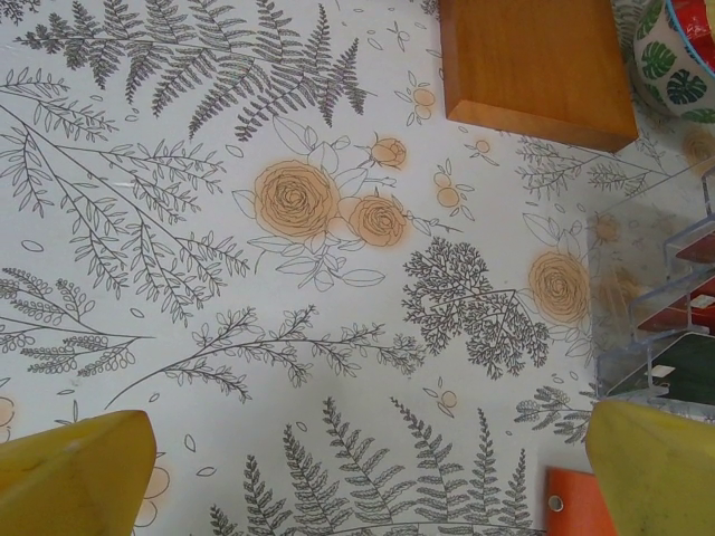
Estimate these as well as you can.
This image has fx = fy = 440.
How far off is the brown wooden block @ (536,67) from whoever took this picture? Around 0.252 m.
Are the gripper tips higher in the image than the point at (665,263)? No.
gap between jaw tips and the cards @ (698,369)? Around 0.194 m.
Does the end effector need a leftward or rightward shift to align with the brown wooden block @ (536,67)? Right.
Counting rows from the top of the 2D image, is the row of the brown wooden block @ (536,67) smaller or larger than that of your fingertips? Smaller.
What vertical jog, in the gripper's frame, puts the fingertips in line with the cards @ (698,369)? 0.060 m down.
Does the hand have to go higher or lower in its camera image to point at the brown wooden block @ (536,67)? Up.
